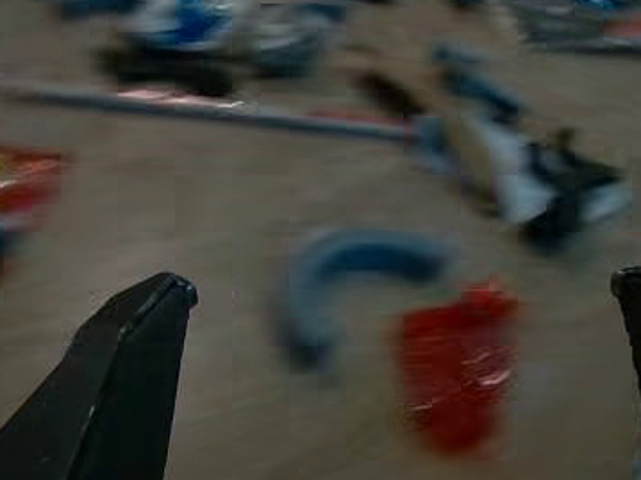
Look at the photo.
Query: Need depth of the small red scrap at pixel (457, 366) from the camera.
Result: Roughly 21.9 centimetres from the viewpoint.
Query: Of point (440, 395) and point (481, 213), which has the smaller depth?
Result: Closer: point (440, 395)
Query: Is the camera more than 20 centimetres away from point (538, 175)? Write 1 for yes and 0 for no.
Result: 1
